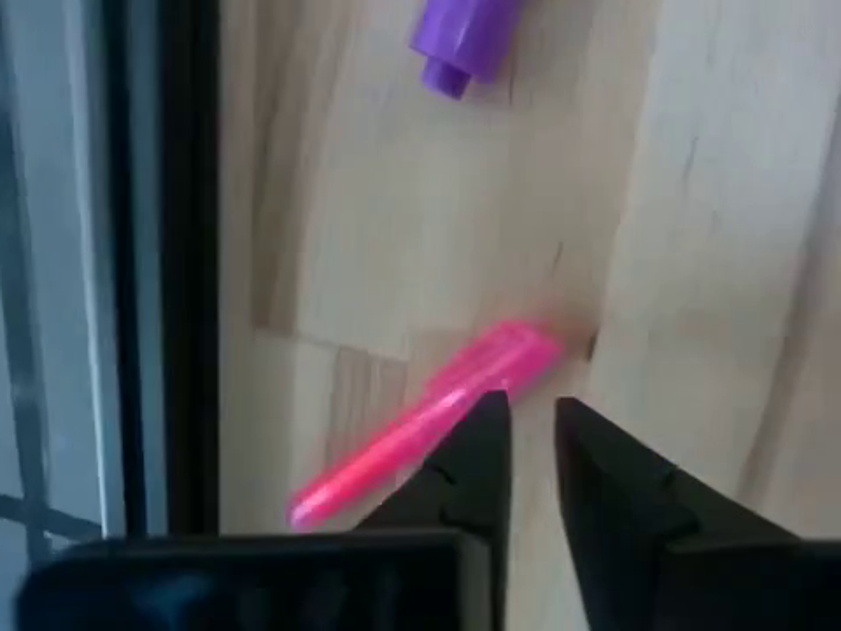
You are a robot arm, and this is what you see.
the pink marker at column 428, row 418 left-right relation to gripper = left
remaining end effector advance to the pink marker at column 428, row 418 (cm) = 2
